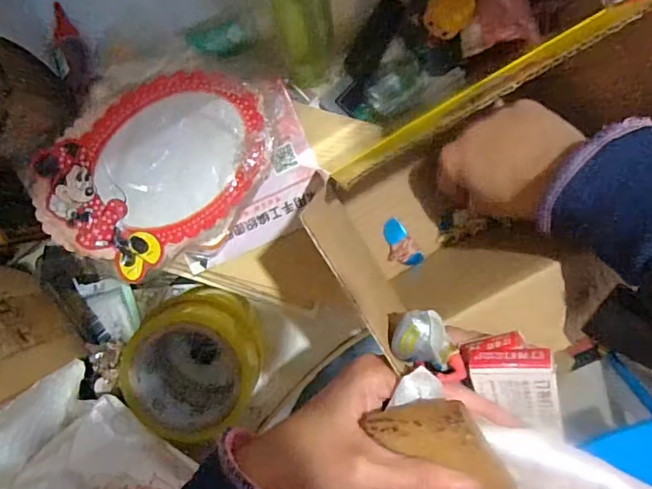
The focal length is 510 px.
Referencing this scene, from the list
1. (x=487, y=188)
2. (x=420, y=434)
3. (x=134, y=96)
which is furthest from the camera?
(x=134, y=96)

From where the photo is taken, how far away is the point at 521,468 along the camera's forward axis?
24.2 cm

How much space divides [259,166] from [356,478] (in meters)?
0.231

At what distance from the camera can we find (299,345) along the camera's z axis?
447 mm

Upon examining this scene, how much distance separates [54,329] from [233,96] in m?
0.244

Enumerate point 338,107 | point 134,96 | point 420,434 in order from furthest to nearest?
point 338,107, point 134,96, point 420,434

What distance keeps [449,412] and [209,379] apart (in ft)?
0.873

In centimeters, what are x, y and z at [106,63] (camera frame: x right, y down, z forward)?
(-17.0, -14.0, 39.3)

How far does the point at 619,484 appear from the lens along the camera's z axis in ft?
0.778

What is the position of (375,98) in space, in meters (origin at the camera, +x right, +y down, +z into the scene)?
(0.039, -0.115, 0.412)

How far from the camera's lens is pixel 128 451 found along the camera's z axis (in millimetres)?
384

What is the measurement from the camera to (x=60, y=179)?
1.255ft

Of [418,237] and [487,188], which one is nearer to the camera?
[487,188]

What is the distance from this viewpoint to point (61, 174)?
38.2 centimetres

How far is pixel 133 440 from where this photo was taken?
38.3 centimetres

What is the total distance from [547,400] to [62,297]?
38.8cm

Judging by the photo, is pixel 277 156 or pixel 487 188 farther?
pixel 277 156

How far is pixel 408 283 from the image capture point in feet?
1.363

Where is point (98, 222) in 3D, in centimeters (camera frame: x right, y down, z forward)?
(-17.6, -1.7, 38.9)

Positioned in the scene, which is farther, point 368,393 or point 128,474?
point 128,474

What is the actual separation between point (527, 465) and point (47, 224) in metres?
0.369

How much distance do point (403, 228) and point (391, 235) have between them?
1.1 cm

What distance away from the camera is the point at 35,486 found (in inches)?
13.53
